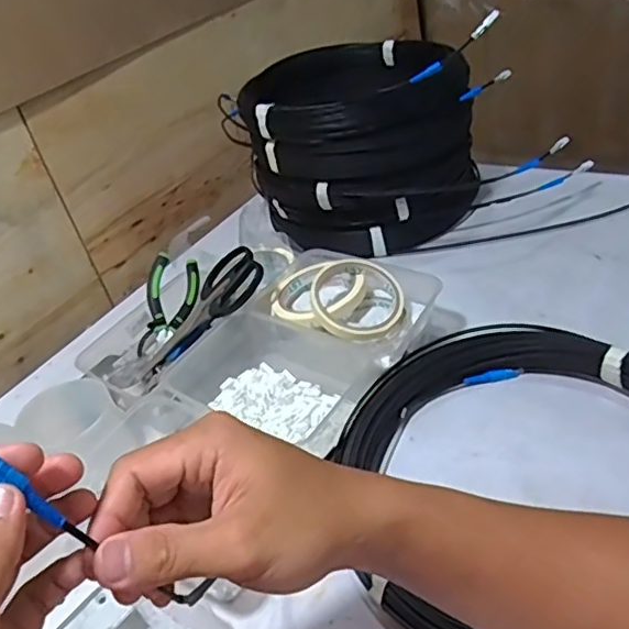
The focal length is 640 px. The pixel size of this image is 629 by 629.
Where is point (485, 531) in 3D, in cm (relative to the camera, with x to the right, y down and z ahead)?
(8.2, 10.4, 31.1)

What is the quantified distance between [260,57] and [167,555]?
1018 mm

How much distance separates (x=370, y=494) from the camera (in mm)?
303

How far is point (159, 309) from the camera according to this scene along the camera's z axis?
0.682 m

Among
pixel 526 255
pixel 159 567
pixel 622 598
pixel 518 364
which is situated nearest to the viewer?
pixel 159 567

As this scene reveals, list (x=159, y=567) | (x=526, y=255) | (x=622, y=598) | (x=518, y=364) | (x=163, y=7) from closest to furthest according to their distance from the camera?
(x=159, y=567)
(x=622, y=598)
(x=518, y=364)
(x=526, y=255)
(x=163, y=7)

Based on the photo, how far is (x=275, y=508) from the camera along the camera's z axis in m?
0.277

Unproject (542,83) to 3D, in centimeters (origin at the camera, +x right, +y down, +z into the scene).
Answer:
(48.7, -49.4, 134.4)

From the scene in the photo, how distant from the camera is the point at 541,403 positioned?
56.3cm

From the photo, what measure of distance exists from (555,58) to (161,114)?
0.821 meters

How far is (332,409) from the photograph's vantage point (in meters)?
0.590

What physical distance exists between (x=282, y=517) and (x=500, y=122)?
1370 millimetres

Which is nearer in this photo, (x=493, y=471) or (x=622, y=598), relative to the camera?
(x=622, y=598)

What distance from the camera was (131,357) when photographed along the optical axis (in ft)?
2.253

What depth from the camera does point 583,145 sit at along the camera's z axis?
1.405 metres

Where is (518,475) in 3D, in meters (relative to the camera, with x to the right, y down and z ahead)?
(0.163, 0.129, 0.516)

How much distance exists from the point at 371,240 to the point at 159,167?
40.6cm

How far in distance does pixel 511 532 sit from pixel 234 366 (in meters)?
0.405

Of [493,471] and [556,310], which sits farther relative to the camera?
[556,310]

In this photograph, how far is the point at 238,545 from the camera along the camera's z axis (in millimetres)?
263

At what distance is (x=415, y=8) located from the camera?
4.718 ft

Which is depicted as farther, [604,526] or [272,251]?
[272,251]

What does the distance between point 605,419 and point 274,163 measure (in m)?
0.447
